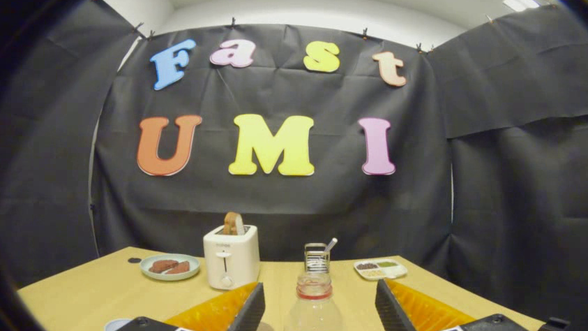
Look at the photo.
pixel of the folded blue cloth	not in view
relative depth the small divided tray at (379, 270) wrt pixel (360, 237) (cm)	-29.4
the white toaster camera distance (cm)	49.4
